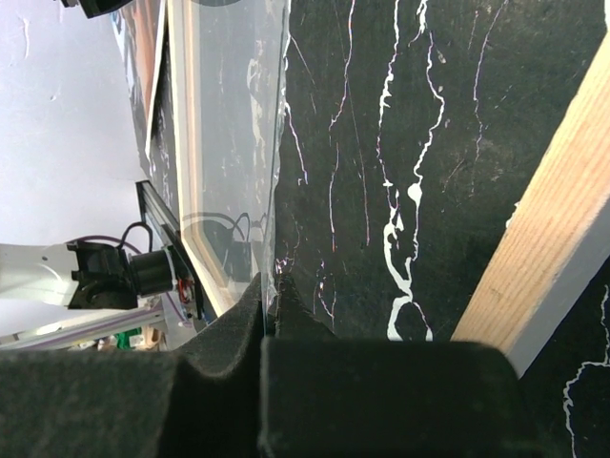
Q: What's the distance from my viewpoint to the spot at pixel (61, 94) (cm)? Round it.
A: Somewhere near 70 centimeters.
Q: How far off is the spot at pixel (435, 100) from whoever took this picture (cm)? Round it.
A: It's roughly 14 centimeters from the lens.
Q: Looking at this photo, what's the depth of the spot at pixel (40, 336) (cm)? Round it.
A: Approximately 83 centimeters.
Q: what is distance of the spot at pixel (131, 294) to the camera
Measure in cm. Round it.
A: I'd estimate 55 centimeters.
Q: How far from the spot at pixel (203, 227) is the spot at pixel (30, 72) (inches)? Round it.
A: It's about 20 inches.
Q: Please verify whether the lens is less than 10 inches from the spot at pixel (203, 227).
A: Nope.
